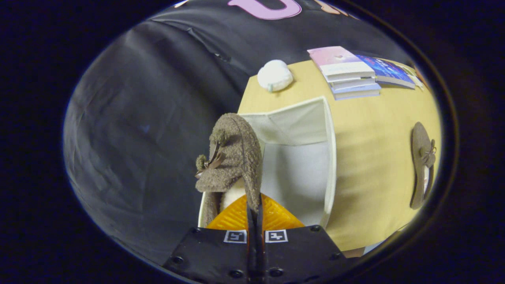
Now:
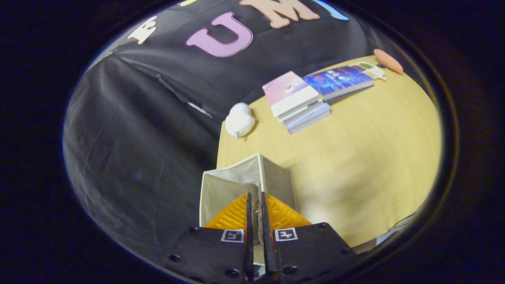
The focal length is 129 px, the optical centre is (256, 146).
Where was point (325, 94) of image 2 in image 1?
[377, 75]
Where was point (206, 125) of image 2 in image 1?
[231, 78]
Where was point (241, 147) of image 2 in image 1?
[271, 102]
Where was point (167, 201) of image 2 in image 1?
[165, 155]
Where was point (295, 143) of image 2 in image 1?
[339, 111]
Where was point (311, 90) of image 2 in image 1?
[366, 66]
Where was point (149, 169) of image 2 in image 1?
[154, 116]
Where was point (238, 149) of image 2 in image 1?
[267, 103]
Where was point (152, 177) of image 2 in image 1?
[156, 125]
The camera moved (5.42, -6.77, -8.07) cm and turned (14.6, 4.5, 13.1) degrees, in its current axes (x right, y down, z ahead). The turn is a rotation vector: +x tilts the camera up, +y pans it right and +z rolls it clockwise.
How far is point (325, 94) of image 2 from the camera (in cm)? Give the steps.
Same point in image 1: (377, 75)
Lens distortion: too large to triangulate
Estimated depth ≈ 34.2 cm
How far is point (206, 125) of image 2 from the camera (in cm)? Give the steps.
Same point in image 1: (231, 78)
Lens distortion: too large to triangulate
Estimated depth ≈ 82.0 cm
